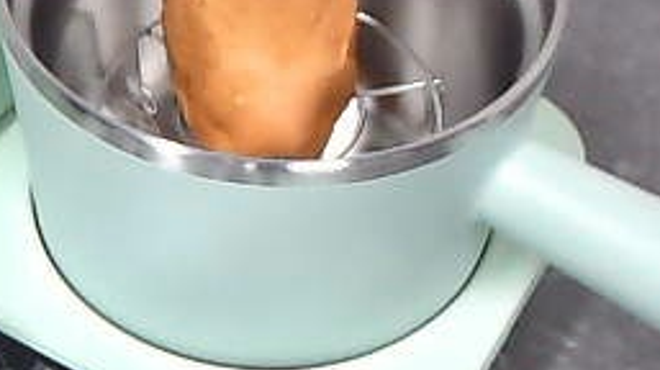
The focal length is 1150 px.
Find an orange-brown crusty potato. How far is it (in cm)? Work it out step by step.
Position in the image: (260, 21)
Edges: (163, 23), (358, 23)
Span in pixels = 358 - 163 = 195 px
Physical span ≈ 5.4 cm
Depth = focal length · physical span / span in pixels = 1150 · 5.4 / 195 = 31.8 cm
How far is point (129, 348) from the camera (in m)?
0.350
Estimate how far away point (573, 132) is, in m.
0.403
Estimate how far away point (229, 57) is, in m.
0.311
